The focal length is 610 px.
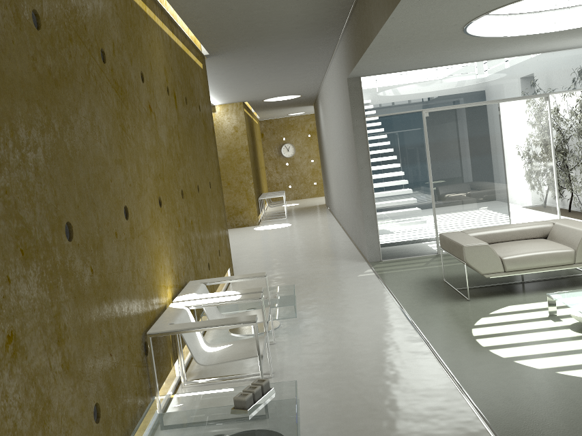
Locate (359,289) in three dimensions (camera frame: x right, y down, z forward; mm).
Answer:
(814, 860, 7287)

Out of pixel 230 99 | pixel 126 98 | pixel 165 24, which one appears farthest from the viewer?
pixel 230 99

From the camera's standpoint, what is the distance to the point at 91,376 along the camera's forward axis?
2.92 meters

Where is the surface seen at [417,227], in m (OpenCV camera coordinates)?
(1.85, 0.13, 8.91)

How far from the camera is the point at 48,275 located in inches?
101

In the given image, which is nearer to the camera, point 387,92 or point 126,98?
point 126,98

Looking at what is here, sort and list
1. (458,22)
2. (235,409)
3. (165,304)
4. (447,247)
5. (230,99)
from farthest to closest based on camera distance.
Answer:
1. (230,99)
2. (447,247)
3. (458,22)
4. (165,304)
5. (235,409)

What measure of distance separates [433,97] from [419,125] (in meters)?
0.43

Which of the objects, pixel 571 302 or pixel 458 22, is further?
pixel 458 22

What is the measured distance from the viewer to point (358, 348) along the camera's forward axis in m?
5.15

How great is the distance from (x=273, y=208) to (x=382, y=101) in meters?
12.6

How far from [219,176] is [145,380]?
532 centimetres

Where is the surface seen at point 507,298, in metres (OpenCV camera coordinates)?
(2.17, 0.80, 6.16)

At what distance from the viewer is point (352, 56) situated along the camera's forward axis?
25.4 ft

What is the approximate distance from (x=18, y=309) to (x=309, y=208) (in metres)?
17.3

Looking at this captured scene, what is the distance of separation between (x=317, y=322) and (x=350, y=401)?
202 cm

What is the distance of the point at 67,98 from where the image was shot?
9.95 feet

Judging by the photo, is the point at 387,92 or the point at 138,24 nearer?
the point at 138,24

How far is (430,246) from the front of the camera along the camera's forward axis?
8.94m

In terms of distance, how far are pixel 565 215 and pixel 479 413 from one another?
301 inches

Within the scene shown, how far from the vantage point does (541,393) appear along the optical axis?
388 centimetres

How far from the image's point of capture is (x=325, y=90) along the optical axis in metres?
13.4

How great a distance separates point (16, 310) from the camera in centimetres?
225
